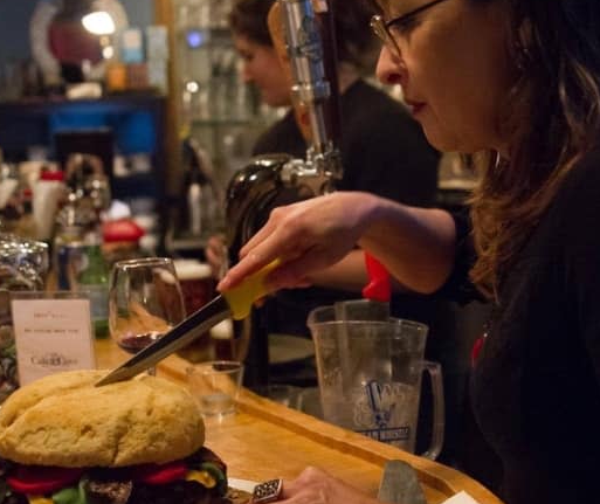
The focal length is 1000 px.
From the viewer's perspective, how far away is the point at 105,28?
517 cm

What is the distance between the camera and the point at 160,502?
109cm

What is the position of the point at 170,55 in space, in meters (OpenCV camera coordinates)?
(-0.67, -1.02, 5.16)

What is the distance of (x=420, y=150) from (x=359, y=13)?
0.40 metres

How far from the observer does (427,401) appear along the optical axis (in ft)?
6.08

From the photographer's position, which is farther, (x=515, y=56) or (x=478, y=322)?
(x=478, y=322)

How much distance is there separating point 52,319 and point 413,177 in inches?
37.9

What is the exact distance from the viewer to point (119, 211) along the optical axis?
3.31 meters

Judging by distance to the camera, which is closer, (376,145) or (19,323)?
(19,323)

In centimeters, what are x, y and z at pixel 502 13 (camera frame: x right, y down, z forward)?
(21, -25, 103)

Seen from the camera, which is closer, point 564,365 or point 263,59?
point 564,365

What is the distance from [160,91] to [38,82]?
63 centimetres

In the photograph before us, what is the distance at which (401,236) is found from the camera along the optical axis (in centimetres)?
148

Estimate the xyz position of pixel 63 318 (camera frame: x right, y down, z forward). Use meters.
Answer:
(-0.35, 0.10, 1.50)

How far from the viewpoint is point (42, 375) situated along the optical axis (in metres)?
1.52

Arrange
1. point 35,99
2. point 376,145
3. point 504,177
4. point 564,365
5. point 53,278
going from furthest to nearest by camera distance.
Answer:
point 35,99 > point 53,278 > point 376,145 > point 504,177 > point 564,365

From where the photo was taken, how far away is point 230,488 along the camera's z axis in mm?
1241

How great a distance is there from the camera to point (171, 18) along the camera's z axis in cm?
515

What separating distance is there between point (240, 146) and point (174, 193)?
471mm

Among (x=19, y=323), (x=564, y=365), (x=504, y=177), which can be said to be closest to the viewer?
(x=564, y=365)

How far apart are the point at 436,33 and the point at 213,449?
67 cm

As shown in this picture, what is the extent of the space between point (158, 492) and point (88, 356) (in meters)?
0.44

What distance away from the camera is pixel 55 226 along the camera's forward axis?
9.88 ft
